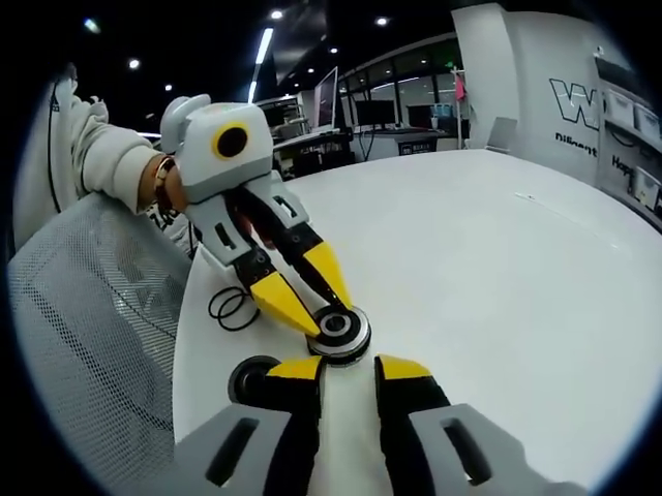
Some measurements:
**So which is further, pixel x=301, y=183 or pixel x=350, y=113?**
pixel x=350, y=113

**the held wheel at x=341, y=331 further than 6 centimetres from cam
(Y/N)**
Y

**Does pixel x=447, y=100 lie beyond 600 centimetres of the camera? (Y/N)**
N

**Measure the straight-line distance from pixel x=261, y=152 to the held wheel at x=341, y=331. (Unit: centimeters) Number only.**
13

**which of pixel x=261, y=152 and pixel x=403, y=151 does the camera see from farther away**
pixel x=403, y=151

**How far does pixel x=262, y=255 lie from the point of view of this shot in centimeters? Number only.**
14

